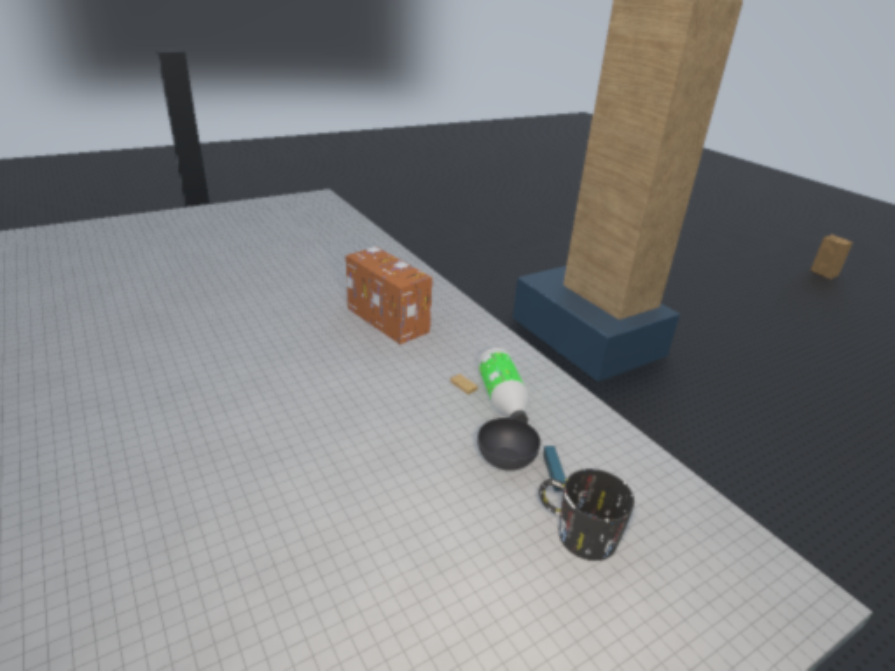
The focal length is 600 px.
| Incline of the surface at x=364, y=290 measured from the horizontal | 90 deg |
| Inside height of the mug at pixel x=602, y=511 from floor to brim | 84 mm |
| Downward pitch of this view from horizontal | 32 deg |
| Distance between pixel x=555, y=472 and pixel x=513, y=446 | 96 mm |
